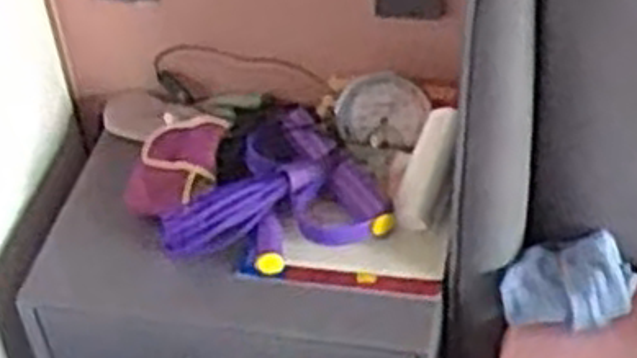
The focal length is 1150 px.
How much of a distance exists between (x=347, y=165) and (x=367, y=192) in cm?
4.3

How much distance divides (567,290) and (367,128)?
1.338ft

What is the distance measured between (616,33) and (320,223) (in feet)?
1.433

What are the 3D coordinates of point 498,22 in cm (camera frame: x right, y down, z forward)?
(20.6, -18.0, 133.5)

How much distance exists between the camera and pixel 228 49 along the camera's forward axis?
66.17 inches

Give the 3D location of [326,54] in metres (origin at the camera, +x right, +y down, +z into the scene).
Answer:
(0.011, -0.174, 1.622)

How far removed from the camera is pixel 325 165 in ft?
4.952

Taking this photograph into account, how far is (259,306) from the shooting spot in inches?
55.78

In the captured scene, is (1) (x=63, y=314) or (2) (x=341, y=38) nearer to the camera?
(1) (x=63, y=314)

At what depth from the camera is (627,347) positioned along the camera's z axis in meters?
1.278

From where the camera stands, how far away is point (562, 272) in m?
1.324

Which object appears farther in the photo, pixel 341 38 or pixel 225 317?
pixel 341 38

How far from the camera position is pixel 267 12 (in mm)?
1629

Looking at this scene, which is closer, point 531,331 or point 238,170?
point 531,331

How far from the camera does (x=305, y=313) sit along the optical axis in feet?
4.621

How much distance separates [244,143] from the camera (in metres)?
1.579

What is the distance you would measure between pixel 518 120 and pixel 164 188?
1.604ft

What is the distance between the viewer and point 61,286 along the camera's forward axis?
145.2cm

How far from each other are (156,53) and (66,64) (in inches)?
5.59

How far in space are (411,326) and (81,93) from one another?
68.7 centimetres

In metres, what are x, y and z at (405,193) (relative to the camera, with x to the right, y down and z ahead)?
(0.115, 0.020, 1.534)
